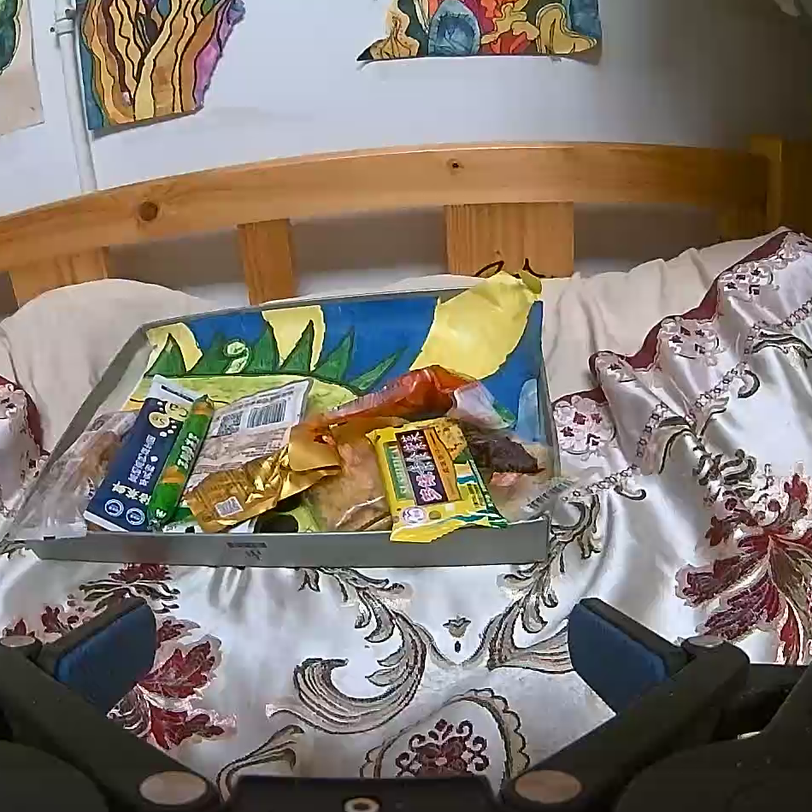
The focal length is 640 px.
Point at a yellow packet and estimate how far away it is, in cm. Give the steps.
Position in the image: (432, 483)
Edge pixels: (385, 490), (476, 470)
Apparent size = √((476 − 385)² + (490 − 470)²) = 93 px
Physical size ≈ 4.9 cm
Depth = focal length × physical size ÷ apparent size = 640 × 4.9 ÷ 93 = 33.7 cm
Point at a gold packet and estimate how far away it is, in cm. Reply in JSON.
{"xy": [248, 491], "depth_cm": 37.2}
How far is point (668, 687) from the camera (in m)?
0.075
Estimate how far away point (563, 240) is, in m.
0.533
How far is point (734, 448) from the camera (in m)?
0.320
